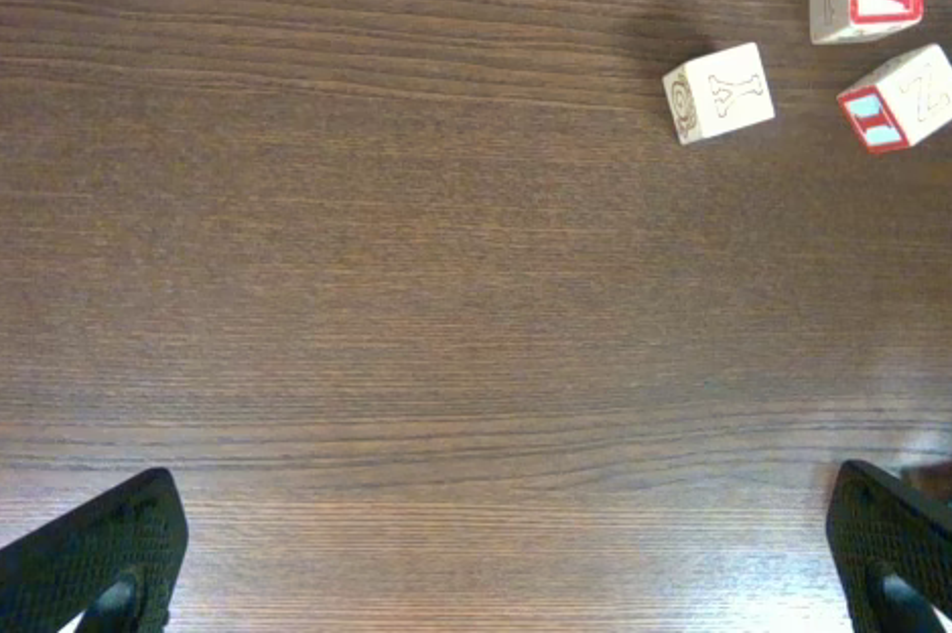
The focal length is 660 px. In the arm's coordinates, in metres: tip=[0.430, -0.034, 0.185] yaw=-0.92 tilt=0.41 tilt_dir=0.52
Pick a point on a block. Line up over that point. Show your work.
Block: pixel (908, 98)
Spot straight below the gripper: (484, 325)
Error right in the picture ≈ 0.168 m
Error up in the picture ≈ 0.096 m
Picture right, in the arm's axes = (cos(yaw), sin(yaw)) = (cos(-0.92), sin(-0.92)) = (0.606, -0.796)
Picture up, in the arm's axes = (-sin(yaw), cos(yaw)) = (0.796, 0.606)
Move = error right × picture right + error up × picture up = 0.168 × (0.606, -0.796) + 0.096 × (0.796, 0.606) = (0.178, -0.076) m
New position = tip + move = (0.430, -0.034) + (0.178, -0.076) = (0.608, -0.110) m
Distance to move = √(0.178² + (-0.076)²) = 0.194 m
Already lined up (within 0.02 m)? 0.194 ≥ 0.02, so no
